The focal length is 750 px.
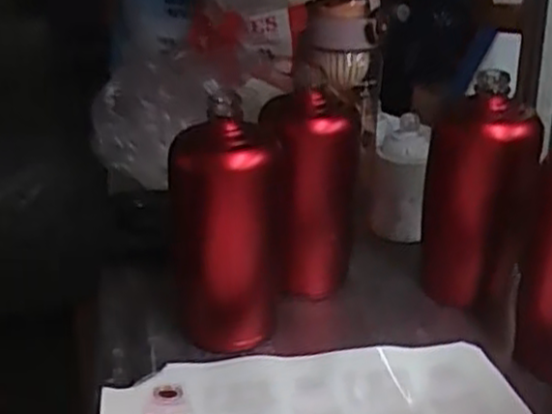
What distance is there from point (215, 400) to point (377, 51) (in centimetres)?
33.8

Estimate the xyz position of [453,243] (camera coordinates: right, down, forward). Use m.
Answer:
(0.148, 0.030, 0.630)

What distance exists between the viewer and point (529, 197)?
0.57 metres

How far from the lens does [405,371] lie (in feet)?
1.71

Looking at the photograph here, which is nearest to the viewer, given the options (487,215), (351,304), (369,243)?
(487,215)

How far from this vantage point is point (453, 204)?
61.7 centimetres

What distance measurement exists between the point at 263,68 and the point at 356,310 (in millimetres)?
400

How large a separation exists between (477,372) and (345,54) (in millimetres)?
294

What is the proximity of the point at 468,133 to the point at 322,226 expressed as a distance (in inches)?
5.82

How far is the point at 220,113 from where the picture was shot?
0.53m

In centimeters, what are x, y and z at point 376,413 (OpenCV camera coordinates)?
(6.6, 13.6, 49.9)

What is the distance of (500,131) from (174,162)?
244 millimetres

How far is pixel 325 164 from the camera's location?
24.12 inches

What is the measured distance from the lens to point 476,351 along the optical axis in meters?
0.53

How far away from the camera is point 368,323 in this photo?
636 mm

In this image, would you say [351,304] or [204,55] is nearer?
[351,304]

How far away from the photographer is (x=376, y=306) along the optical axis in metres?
0.66

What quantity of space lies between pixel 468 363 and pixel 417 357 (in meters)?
0.04

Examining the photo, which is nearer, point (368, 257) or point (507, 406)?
point (507, 406)

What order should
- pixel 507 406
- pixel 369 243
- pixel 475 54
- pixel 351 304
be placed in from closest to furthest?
1. pixel 507 406
2. pixel 351 304
3. pixel 369 243
4. pixel 475 54

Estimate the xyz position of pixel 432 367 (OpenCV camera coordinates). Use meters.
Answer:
(0.108, 0.110, 0.523)

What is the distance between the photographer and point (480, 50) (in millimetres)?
898

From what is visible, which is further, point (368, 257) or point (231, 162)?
point (368, 257)
